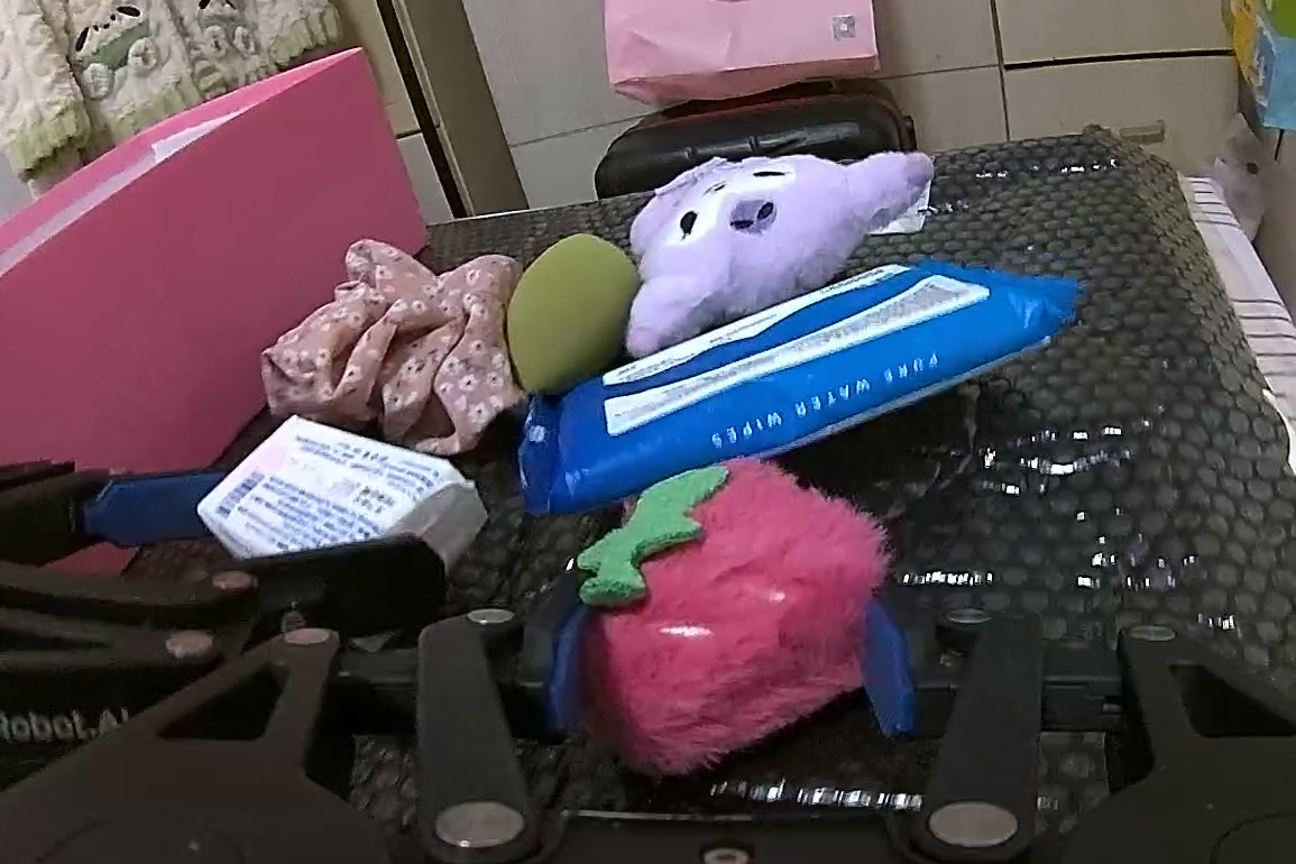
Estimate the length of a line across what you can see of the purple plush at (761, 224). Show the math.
True size: about 9.8 cm
Edges: (641, 272), (928, 159)
Size in the image = sqrt((928 - 641)^2 + (272 - 159)^2) = 308 px
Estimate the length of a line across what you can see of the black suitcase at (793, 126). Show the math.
True size: about 34.4 cm
Edges: (603, 157), (899, 110)
Size in the image = sqrt((899 - 603)^2 + (157 - 110)^2) = 300 px
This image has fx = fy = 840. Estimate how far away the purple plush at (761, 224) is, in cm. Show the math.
Distance = focal length * true size / size in the image = 840 * 9.8 / 308 = 26.7 cm
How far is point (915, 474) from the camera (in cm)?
19.7
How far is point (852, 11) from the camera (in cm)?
83.5
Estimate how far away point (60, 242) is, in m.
0.21
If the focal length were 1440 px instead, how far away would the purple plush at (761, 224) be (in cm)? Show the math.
Distance = focal length * true size / size in the image = 1440 * 9.8 / 308 = 45.8 cm
